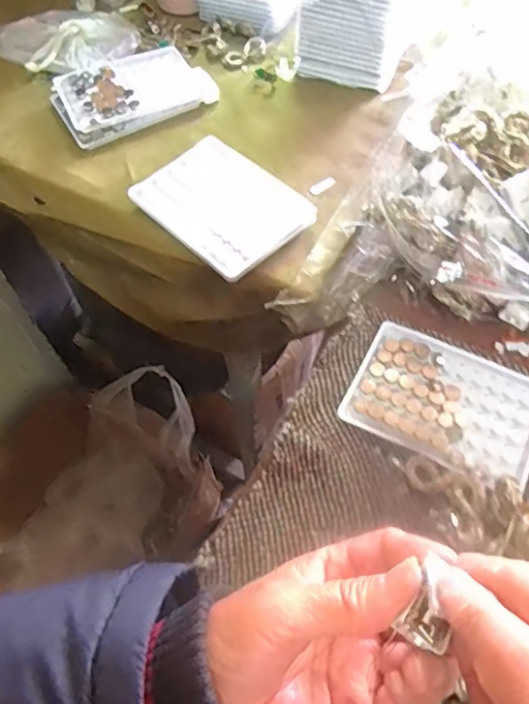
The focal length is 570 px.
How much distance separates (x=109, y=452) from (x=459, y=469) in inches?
28.98

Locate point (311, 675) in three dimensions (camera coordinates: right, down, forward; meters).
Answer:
(0.019, 0.129, 0.232)

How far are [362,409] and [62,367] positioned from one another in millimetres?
681

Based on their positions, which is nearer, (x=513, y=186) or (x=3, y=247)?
(x=513, y=186)

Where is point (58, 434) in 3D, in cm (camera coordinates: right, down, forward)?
(-37.8, 15.1, 103.7)

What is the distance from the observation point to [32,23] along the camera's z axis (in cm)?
63.8

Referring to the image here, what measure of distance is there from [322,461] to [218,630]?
19.0cm

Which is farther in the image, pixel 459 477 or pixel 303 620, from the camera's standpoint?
pixel 459 477

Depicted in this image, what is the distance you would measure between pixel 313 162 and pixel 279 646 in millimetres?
415

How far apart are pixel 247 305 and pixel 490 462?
0.220 metres

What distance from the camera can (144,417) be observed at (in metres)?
0.862

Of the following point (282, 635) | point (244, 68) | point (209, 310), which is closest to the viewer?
point (282, 635)

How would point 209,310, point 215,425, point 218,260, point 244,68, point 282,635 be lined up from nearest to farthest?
point 282,635 < point 218,260 < point 209,310 < point 244,68 < point 215,425

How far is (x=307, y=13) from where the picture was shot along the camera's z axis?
1.767 feet

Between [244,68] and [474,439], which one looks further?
[244,68]

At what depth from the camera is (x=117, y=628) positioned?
0.711 ft

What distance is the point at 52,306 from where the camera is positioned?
121.6cm

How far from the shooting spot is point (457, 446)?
0.397m

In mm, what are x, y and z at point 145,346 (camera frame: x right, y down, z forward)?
(-215, -11, 1024)

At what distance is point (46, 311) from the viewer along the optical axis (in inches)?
47.82

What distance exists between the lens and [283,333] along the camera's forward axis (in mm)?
547

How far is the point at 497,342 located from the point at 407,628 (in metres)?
0.306

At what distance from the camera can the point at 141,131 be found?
0.542 metres
